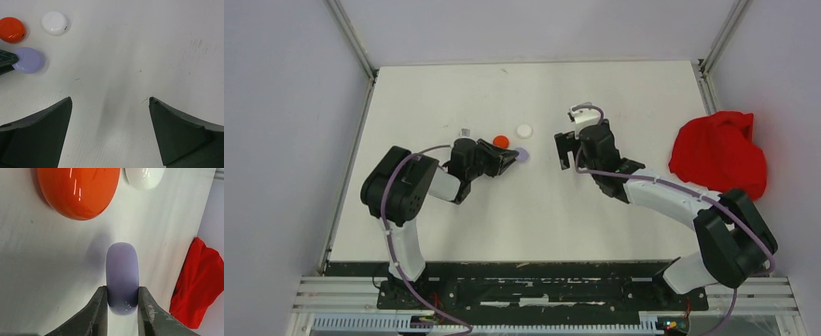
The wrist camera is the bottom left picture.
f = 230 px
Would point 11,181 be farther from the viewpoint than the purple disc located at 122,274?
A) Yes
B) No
B) No

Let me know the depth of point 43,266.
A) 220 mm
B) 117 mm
B) 117 mm

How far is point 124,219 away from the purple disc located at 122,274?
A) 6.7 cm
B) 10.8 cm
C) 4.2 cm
A) 6.7 cm

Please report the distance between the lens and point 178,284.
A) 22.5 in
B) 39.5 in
A) 22.5 in

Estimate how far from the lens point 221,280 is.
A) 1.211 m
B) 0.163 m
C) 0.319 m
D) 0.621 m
D) 0.621 m

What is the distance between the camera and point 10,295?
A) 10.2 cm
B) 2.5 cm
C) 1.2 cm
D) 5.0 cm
A) 10.2 cm

